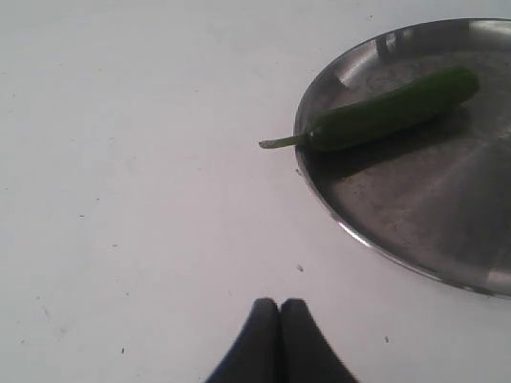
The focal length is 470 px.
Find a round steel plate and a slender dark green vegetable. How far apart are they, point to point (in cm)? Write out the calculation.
Round steel plate: at (351, 230), depth: about 25.9 cm
Slender dark green vegetable: at (390, 109), depth: about 28.7 cm
Difference across the image: about 7.8 cm
Depth difference = 28.7 - 25.9 = 2.8 cm
Straight-line distance = sqrt(difference across the image^2 + depth difference^2) = sqrt(7.8^2 + 2.8^2) = 8.3 cm
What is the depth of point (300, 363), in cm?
8.5
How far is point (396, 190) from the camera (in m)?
0.279
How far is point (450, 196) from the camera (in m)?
0.271
